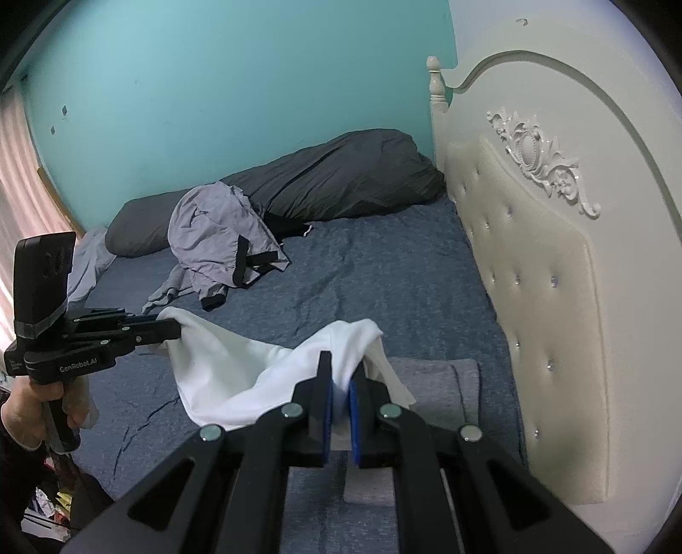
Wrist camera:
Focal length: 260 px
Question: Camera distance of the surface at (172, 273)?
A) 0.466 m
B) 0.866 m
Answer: B)

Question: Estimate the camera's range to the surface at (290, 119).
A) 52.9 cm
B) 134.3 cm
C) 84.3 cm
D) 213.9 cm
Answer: C)

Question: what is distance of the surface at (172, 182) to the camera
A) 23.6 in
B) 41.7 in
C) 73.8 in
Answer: B)

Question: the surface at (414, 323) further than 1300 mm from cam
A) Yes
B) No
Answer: B)

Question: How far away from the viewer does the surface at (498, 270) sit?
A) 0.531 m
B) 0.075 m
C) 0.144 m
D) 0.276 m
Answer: A)

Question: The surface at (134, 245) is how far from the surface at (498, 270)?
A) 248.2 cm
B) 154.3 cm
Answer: B)

